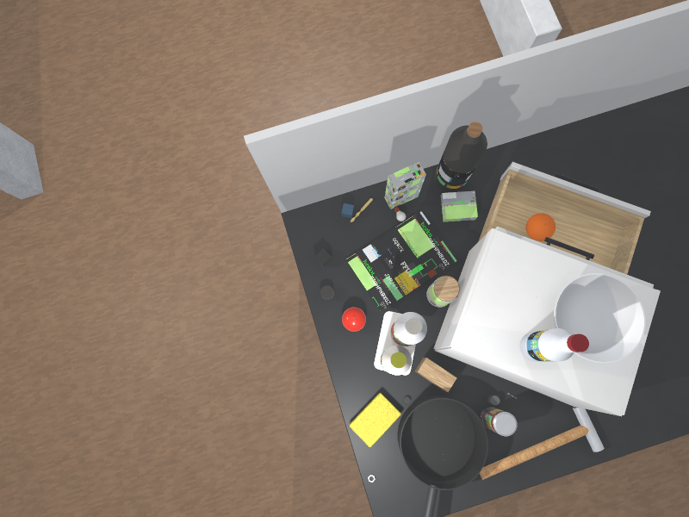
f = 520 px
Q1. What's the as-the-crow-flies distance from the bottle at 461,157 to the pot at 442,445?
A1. Looks like 0.70 metres.

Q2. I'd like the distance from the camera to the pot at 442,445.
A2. 1.29 metres or so.

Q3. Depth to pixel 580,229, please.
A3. 1.38 metres or so.

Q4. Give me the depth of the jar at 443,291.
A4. It's roughly 1.24 metres from the lens.

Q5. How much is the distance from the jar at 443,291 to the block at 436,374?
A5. It comes to 0.20 metres.

